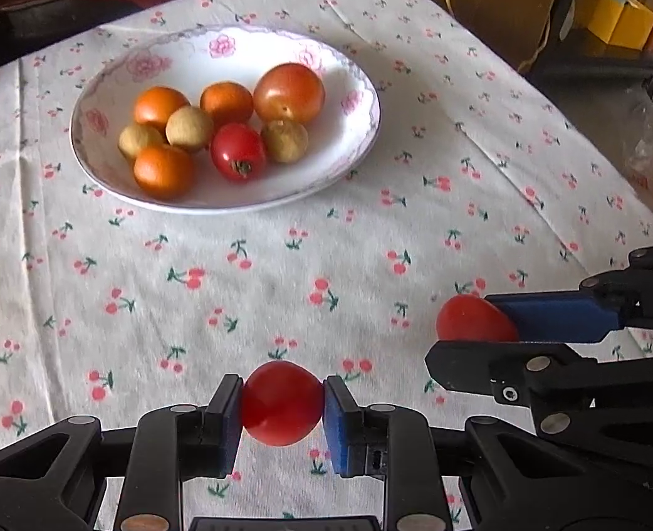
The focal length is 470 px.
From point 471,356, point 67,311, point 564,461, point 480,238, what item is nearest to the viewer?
point 564,461

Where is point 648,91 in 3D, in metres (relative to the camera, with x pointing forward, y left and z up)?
(0.913, -0.818, 0.436)

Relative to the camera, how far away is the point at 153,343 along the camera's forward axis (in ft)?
0.661

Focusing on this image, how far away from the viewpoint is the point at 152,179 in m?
0.219

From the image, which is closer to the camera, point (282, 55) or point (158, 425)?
point (158, 425)

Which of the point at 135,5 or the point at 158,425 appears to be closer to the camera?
the point at 158,425

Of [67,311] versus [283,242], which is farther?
[283,242]

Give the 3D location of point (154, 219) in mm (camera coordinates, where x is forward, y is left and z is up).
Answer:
(243, 94, 26)

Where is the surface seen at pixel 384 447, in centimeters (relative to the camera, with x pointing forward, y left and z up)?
(10.7, -1.5, -4.4)

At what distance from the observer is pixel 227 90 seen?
26.1 cm

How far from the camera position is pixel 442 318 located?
16.7 centimetres

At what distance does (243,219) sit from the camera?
0.818 ft

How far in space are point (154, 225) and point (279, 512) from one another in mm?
159

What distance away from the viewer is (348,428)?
111 millimetres

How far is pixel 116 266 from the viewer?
22.2 centimetres

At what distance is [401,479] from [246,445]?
0.406 ft

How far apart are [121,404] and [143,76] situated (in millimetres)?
220

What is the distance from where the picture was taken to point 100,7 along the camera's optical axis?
0.378 meters

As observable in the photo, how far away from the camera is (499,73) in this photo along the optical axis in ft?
1.202

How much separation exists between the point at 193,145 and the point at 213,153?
12mm

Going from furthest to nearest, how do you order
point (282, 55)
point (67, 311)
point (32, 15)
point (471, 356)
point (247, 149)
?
point (32, 15)
point (282, 55)
point (247, 149)
point (67, 311)
point (471, 356)

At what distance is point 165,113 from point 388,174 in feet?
0.450

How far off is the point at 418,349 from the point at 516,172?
155 mm
